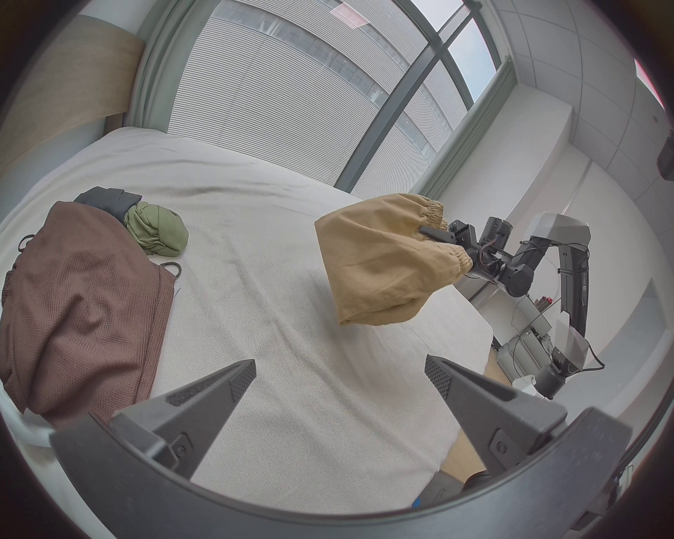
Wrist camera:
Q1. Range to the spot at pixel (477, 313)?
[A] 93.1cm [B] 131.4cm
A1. [A] 93.1cm

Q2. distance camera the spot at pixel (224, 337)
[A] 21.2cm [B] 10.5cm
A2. [A] 21.2cm

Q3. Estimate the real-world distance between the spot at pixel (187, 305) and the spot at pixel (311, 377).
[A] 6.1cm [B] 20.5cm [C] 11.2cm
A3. [B] 20.5cm

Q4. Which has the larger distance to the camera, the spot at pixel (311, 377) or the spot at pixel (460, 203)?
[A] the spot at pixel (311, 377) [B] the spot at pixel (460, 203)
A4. [B] the spot at pixel (460, 203)

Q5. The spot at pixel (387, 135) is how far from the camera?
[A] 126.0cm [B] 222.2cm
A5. [A] 126.0cm

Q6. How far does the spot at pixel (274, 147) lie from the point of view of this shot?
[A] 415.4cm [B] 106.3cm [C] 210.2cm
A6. [B] 106.3cm

